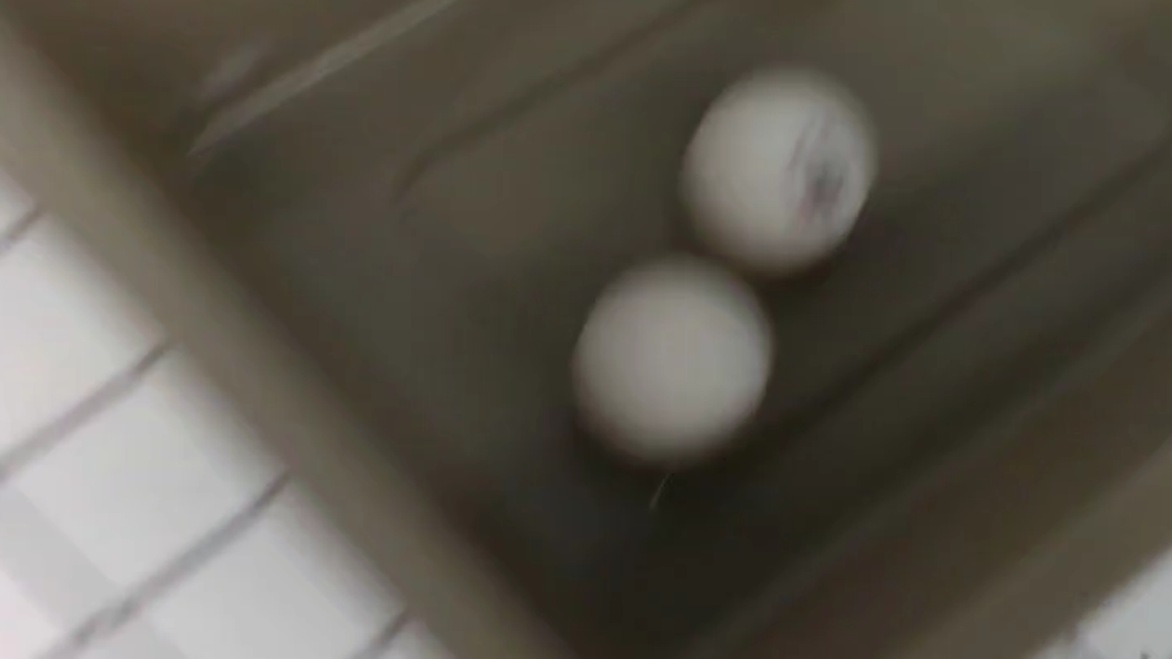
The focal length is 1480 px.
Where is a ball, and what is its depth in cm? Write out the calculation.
Position in the image: (673, 360)
Opposite edges: (586, 322), (759, 402)
Span in the image = sqrt((759 - 586)^2 + (402 - 322)^2) = 191 px
Real span ≈ 4.0 cm
Distance from the camera = focal length * real span / span in the image = 1480 * 4.0 / 191 = 31.0 cm
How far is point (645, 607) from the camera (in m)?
0.303
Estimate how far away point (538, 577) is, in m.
0.297
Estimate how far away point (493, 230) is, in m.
0.323
